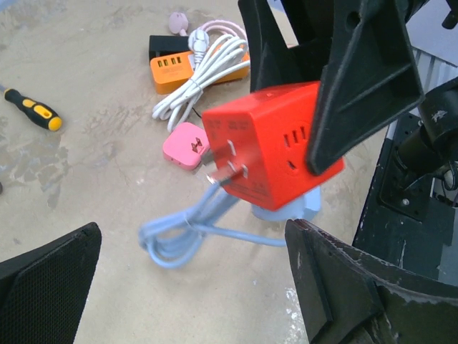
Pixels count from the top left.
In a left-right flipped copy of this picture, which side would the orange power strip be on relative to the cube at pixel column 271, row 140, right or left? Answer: right
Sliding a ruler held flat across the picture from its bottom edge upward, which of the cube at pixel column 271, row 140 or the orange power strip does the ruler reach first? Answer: the cube
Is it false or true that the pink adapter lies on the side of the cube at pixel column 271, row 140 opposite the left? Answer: false
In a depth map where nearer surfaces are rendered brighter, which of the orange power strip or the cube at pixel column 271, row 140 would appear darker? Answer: the orange power strip
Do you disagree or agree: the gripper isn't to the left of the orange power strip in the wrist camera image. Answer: agree
